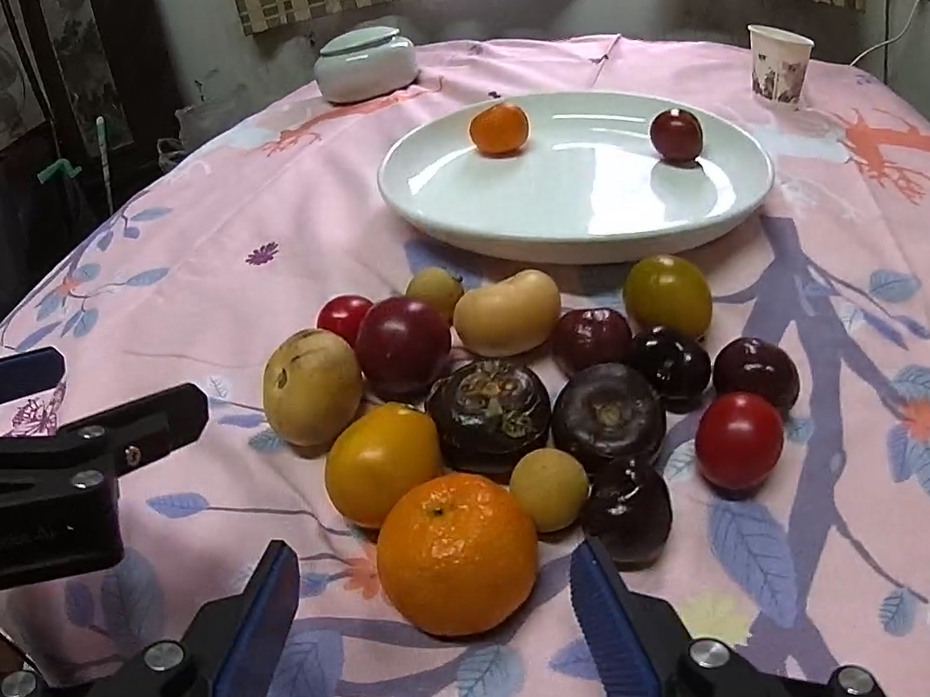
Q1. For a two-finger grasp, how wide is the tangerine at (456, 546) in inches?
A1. 1.7 inches

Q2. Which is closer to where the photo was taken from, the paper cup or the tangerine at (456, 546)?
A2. The tangerine

